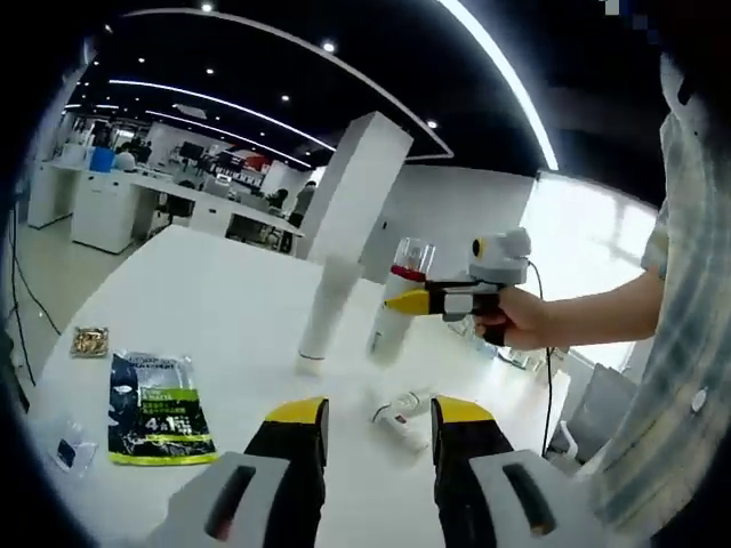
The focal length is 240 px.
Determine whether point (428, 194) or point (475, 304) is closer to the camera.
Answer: point (475, 304)
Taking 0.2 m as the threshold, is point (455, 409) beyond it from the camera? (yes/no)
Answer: no
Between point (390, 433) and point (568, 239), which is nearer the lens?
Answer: point (390, 433)
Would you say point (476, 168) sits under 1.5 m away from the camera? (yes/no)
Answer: no
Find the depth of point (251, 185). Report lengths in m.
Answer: 4.87 m
